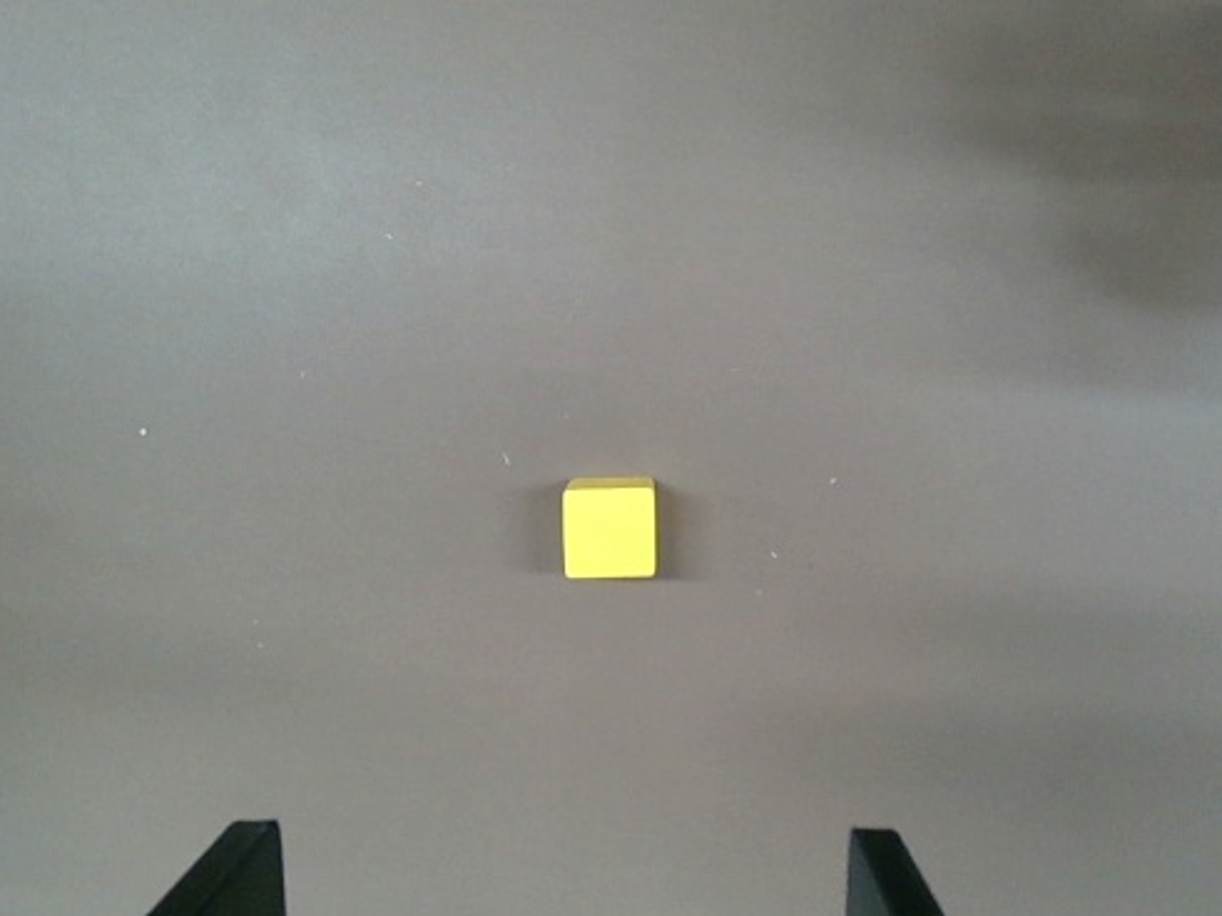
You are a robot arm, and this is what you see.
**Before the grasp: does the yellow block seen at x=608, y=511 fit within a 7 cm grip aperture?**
Yes.

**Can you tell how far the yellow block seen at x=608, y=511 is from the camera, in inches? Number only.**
20.6

